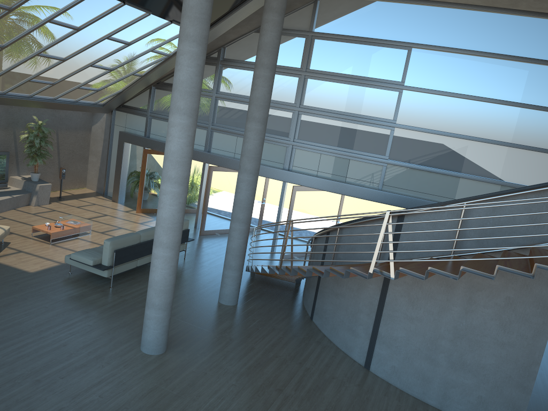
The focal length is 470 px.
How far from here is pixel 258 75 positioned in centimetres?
820

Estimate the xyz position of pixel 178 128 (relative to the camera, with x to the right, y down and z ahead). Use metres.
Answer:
(-1.26, -1.01, 6.24)

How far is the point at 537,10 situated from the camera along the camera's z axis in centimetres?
1153

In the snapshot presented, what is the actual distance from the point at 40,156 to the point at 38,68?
175 inches

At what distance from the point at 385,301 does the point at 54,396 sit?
4670mm

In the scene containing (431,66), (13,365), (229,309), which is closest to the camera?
(13,365)

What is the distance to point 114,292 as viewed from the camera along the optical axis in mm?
8718

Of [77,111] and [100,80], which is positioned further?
[77,111]

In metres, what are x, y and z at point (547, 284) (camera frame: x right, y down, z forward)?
(3.43, 1.00, 5.95)

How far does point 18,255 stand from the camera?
31.8ft

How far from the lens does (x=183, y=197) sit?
21.4 ft

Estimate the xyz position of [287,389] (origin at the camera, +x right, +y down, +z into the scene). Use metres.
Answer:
(0.19, 2.56, 6.60)

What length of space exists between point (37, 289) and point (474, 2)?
38.4 ft

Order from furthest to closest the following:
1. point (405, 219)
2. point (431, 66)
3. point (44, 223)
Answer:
point (44, 223) → point (431, 66) → point (405, 219)

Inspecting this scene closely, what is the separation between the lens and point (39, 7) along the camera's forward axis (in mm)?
8332

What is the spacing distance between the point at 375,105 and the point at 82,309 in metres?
7.87

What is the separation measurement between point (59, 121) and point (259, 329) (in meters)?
10.4

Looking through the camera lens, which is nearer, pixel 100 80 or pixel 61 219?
pixel 61 219

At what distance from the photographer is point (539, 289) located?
600cm

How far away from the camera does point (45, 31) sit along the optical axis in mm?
9230

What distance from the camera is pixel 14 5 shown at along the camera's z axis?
8048mm

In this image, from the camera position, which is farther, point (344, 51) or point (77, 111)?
point (77, 111)

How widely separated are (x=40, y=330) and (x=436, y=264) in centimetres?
567
